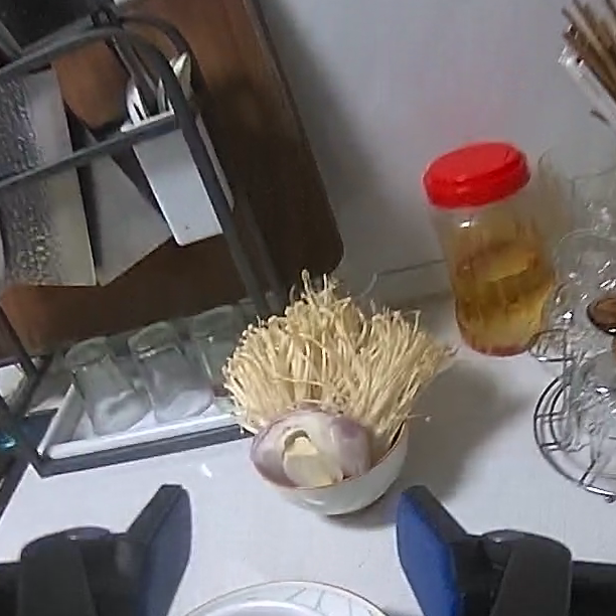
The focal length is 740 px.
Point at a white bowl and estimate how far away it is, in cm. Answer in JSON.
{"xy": [337, 499], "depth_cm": 50.6}
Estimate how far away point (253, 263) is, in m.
0.61
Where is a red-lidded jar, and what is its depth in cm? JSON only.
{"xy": [477, 185], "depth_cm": 59.1}
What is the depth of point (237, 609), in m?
0.39
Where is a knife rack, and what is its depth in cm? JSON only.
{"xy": [119, 31], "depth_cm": 49.5}
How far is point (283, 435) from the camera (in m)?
0.51
